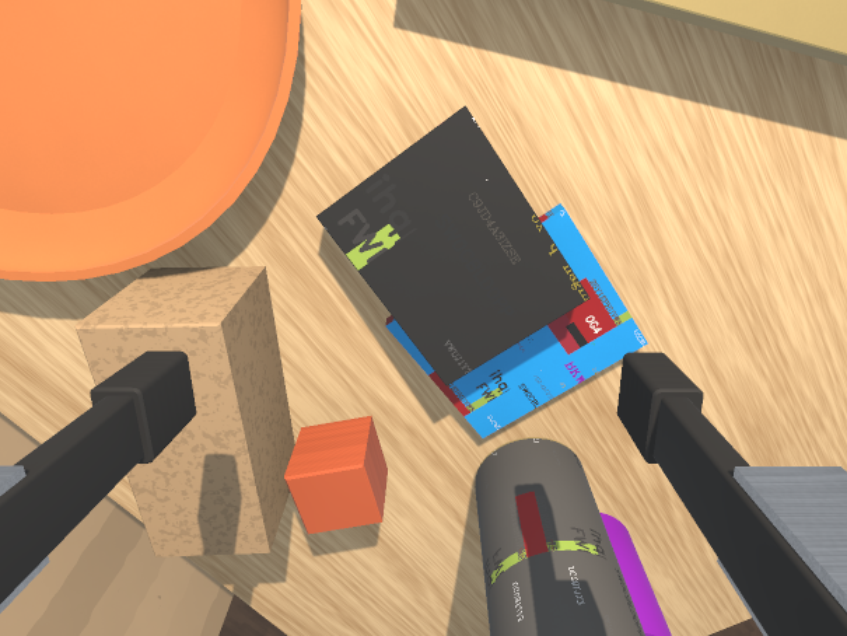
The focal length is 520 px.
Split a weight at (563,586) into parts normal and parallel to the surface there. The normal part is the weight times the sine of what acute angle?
0 degrees
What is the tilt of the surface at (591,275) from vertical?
90 degrees
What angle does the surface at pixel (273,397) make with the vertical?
0 degrees
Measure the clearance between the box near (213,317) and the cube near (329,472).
4 mm
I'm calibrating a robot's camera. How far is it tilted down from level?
63 degrees
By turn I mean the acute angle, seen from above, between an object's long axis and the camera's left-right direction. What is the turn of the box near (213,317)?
88 degrees
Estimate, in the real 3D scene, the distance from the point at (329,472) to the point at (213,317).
82 mm
